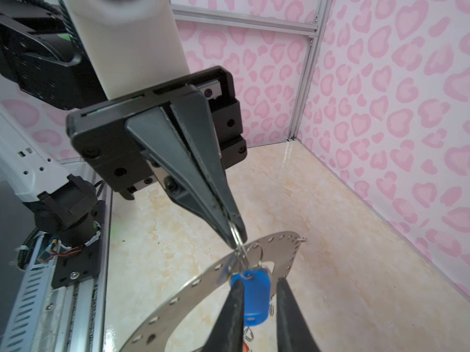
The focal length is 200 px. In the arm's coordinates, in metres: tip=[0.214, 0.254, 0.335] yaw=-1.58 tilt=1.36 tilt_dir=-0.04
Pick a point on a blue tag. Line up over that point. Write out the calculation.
Blue tag: at (258, 282)
Going straight down, the gripper lands at: (254, 302)
Offset right in the picture ~ 0.002 m
Offset up in the picture ~ 0.007 m
Picture right, in the arm's axes = (cos(yaw), sin(yaw)) = (cos(-1.58), sin(-1.58)) = (-0.009, -1.000)
Picture up, in the arm's axes = (-sin(yaw), cos(yaw)) = (1.000, -0.009)
Move = offset right * picture right + offset up * picture up = 0.002 * (-0.009, -1.000) + 0.007 * (1.000, -0.009) = (0.007, -0.002) m
New position = tip + move = (0.214, 0.254) + (0.007, -0.002) = (0.221, 0.252) m
Length of the move = sqrt(0.007**2 + (-0.002)**2) = 0.007 m
Already lined up (within 0.02 m)? 0.007 < 0.02, so yes
